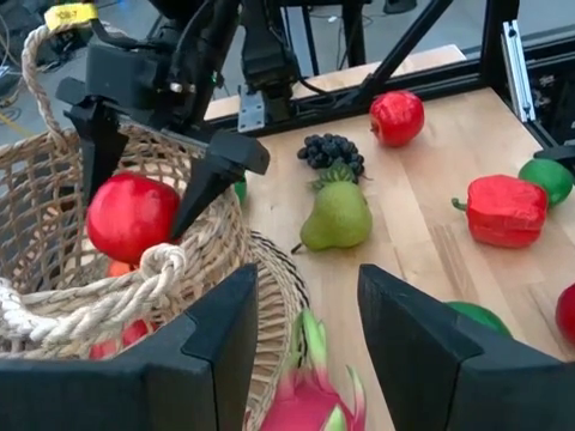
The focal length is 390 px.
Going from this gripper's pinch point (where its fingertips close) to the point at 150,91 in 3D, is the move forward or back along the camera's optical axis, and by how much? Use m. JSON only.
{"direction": "forward", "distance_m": 0.143}

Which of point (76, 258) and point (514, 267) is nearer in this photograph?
point (514, 267)

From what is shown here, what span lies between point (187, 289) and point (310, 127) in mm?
477

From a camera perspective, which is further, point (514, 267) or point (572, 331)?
point (514, 267)

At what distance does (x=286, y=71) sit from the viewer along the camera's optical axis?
644 millimetres

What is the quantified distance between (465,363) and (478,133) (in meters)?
0.615

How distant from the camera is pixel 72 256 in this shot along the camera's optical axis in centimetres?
53.2

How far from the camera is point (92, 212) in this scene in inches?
11.96

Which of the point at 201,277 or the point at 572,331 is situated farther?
the point at 572,331

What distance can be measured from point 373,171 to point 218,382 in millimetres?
550

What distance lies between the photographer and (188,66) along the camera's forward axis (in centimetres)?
27.9

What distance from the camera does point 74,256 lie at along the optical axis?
0.533 meters

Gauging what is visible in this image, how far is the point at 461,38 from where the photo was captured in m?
2.625

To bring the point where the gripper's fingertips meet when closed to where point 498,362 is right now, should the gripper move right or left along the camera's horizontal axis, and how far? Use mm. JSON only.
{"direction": "right", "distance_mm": 25}

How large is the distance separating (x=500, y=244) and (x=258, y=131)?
0.437 m

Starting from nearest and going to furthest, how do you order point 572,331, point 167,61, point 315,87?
point 167,61 < point 572,331 < point 315,87

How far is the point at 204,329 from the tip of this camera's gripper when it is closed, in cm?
4.7

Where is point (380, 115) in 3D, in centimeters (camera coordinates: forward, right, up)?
(58.5, 13.8, 14.9)

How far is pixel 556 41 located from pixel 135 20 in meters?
4.445

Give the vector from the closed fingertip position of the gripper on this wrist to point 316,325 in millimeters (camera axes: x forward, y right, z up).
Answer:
(272, 22, -88)

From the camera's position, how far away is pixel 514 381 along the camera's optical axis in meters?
0.048

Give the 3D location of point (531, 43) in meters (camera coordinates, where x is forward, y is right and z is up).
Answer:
(0.700, 0.432, 0.305)

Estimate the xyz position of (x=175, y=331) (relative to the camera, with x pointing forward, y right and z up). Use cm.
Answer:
(6.7, -2.0, -2.0)

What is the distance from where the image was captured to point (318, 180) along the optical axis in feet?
1.958

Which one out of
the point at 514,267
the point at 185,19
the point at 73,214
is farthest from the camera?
the point at 73,214

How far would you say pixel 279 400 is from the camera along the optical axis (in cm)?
31.2

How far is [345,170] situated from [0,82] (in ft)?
14.444
